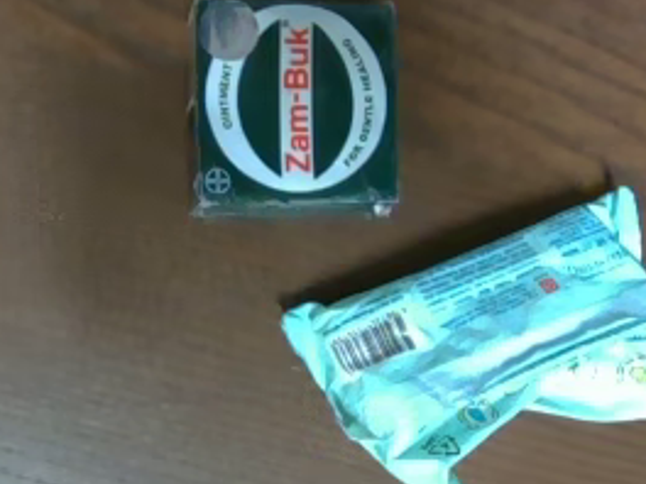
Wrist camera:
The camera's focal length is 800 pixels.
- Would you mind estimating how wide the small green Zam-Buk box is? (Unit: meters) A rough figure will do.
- Roughly 0.06 metres
